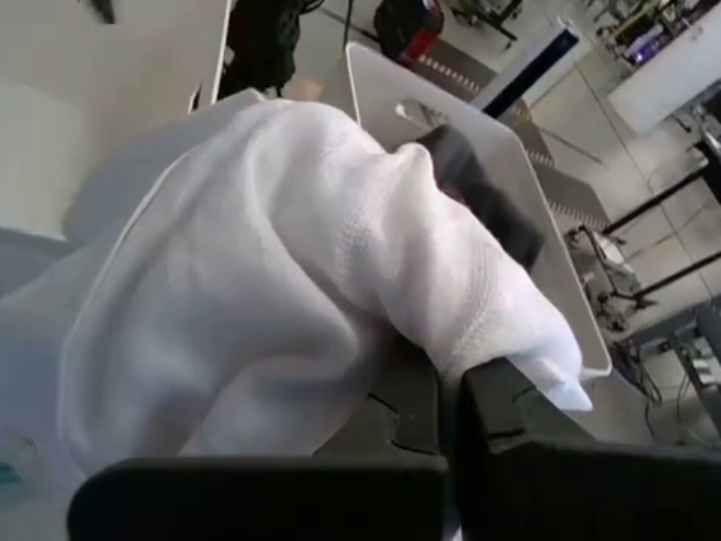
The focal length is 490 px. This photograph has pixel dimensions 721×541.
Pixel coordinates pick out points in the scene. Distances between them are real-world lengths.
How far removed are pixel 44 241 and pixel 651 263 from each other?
11.332ft

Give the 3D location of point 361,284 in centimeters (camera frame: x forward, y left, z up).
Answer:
(10.2, 0.0, -0.3)

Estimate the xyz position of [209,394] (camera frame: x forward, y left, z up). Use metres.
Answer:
(0.111, 0.034, -0.028)

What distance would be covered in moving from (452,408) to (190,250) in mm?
65

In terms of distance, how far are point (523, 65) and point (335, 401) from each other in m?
2.188

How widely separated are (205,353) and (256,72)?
23.09 inches

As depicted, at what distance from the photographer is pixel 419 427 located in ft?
0.215

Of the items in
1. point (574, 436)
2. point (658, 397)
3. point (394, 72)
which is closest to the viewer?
point (574, 436)

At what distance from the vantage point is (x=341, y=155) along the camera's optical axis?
4.49 inches

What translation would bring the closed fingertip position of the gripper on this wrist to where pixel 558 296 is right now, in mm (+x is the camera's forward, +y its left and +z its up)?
(456, -218, -12)

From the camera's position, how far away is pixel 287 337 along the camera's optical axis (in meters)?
0.104

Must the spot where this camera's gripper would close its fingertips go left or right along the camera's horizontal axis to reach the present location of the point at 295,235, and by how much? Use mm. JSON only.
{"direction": "left", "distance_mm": 27}

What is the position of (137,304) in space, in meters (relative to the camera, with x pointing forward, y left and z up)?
(0.109, 0.050, -0.008)

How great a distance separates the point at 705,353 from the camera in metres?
2.500

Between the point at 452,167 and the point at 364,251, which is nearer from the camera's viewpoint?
the point at 364,251

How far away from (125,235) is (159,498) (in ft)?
0.303

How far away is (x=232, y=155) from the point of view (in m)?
0.114

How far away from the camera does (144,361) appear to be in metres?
0.107

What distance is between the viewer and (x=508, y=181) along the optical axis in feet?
2.173

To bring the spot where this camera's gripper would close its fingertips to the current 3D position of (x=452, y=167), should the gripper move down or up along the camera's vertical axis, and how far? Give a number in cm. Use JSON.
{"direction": "up", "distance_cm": 14.2}

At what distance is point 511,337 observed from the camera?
0.300 ft

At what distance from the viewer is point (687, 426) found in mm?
2498

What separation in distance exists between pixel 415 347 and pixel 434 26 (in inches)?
116.19

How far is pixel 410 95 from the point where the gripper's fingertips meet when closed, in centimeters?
54.3

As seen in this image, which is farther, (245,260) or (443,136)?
(443,136)

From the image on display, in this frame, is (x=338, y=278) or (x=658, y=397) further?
(x=658, y=397)

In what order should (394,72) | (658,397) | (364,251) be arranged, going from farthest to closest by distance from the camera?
(658,397) → (394,72) → (364,251)
